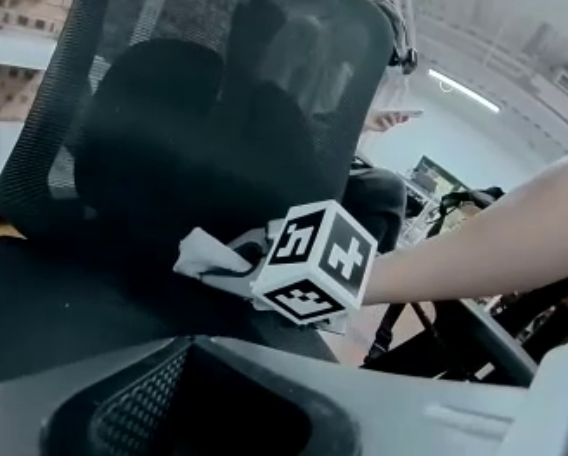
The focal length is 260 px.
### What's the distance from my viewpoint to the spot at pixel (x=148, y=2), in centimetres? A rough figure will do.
21cm

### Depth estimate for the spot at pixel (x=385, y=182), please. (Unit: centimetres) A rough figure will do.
100cm

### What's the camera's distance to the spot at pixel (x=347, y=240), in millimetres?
220mm

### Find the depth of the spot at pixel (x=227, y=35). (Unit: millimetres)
280mm

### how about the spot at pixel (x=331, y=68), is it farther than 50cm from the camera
no

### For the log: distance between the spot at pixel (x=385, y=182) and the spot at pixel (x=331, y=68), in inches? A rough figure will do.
27in

